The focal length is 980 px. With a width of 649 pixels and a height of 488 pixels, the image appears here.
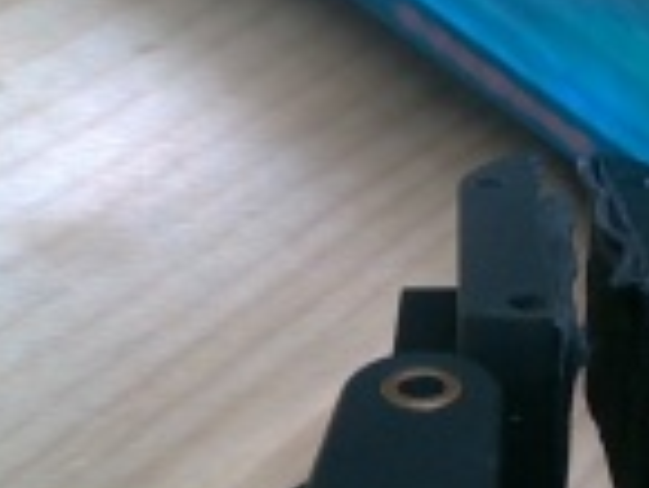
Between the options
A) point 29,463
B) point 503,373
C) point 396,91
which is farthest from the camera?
point 396,91

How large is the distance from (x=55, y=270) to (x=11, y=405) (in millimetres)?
17

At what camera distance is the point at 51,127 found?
5.07 inches

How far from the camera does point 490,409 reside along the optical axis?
2.65 inches

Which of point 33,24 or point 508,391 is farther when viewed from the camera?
point 33,24

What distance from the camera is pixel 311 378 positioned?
5.00 inches

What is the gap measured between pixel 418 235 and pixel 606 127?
1.49 inches

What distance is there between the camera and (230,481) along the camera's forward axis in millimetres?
121

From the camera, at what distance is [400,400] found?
70 mm

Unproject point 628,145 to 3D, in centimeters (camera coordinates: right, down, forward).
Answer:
(3.4, -1.1, 10.4)

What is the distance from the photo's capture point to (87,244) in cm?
12.6

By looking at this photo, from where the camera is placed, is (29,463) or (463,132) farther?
(463,132)

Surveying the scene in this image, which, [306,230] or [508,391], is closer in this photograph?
[508,391]

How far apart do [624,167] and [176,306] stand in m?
0.060

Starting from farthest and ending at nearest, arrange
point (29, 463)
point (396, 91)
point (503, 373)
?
point (396, 91) → point (29, 463) → point (503, 373)

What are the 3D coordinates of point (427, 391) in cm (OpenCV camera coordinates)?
(0.8, 1.1, 7.3)

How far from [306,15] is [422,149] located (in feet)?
0.084

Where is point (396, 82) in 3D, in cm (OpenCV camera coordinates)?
(1.1, -2.4, 14.2)

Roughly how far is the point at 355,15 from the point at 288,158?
0.025 m

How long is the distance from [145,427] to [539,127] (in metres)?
0.059

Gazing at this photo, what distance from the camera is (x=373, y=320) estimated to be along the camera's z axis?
131 mm

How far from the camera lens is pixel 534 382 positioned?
0.074 m

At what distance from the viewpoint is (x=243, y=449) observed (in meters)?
0.123
